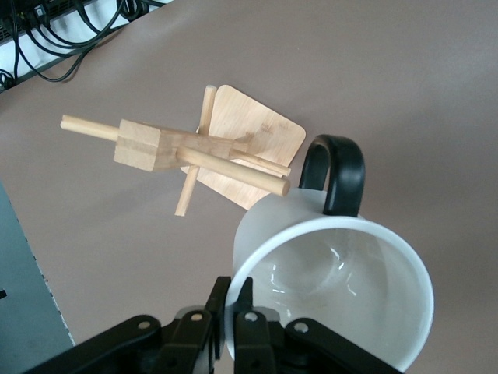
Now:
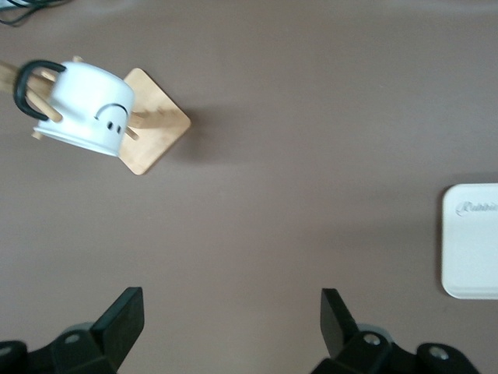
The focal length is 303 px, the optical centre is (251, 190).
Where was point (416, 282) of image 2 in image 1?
out of view
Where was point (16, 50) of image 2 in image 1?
[75, 107]
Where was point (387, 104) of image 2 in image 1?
out of view
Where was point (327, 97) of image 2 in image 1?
[479, 49]
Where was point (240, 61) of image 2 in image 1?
[350, 38]
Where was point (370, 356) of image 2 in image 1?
on the gripper
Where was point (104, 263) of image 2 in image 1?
hidden
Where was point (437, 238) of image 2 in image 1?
out of view
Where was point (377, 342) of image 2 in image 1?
on the gripper
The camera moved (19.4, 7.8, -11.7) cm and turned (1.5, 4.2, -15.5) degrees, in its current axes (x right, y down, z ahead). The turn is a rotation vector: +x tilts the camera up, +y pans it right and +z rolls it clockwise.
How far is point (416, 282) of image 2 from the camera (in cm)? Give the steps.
Match in image 1: out of view, so can't triangulate
Depth by eye ≈ 58.9 cm
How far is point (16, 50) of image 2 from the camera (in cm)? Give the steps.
Match in image 1: (75, 107)
Lens distortion: small
Without the rotation = (75, 107) rotated by (-1.5, -4.2, 15.5) degrees = (75, 64)
Disparity in x = 75 − 16 = 59 px
Pixels from centre = 75 − 251 = -176 px
Depth = (focal length × move right − pixels from centre × move ahead) ÷ disparity = (303 × 19.4 − (-176) × (-11.7)) ÷ 59 = (5878.2 − 2059.2) ÷ 59 = 3819 ÷ 59 = 64.7 cm
